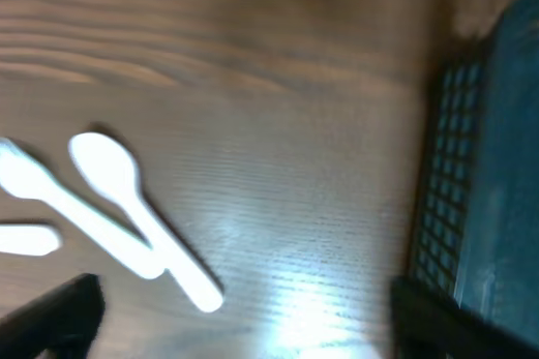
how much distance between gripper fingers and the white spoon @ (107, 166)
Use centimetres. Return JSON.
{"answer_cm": 18.3}

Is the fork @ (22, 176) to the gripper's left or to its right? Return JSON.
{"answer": "left"}

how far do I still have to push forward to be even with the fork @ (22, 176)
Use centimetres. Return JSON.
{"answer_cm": 15.5}

